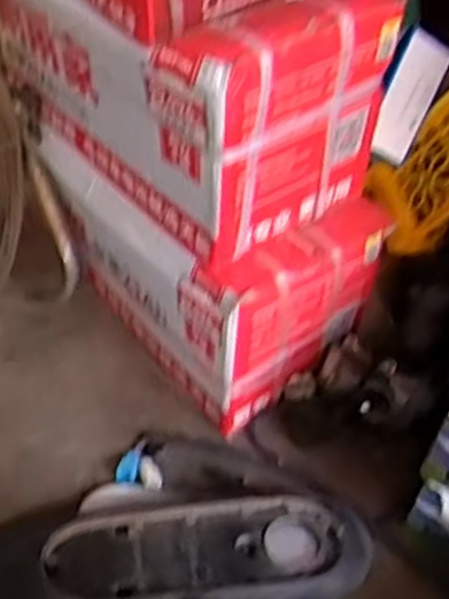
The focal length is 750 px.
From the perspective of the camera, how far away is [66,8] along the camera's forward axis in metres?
0.685

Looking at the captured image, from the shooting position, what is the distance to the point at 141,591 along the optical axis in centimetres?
66.5

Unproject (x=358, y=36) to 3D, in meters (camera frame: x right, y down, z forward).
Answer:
(0.110, -0.216, 0.636)

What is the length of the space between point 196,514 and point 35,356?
30.5 centimetres

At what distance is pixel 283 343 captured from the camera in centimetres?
77.0

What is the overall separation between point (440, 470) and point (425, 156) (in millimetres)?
351

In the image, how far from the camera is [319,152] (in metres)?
0.702

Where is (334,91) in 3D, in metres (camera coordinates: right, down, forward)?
(0.094, -0.177, 0.655)

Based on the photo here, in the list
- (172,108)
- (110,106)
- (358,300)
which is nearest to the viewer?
(172,108)

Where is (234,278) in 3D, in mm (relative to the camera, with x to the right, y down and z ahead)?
(9, -19, 701)

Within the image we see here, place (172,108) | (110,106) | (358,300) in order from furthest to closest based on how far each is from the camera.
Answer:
(358,300), (110,106), (172,108)

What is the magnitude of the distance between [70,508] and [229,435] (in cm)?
18.9

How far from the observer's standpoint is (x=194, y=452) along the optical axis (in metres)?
0.801

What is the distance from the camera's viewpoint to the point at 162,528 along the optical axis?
27.50 inches

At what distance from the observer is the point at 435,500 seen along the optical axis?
2.249ft

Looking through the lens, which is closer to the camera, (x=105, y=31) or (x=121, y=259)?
(x=105, y=31)

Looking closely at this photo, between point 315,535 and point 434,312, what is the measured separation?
0.920ft

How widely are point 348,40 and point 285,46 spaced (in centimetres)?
6.8

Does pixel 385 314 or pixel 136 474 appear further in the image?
pixel 385 314

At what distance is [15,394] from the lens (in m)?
0.866

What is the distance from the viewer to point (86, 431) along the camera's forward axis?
82.3 cm

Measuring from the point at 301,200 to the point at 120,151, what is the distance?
0.613 ft

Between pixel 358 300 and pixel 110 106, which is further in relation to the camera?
pixel 358 300
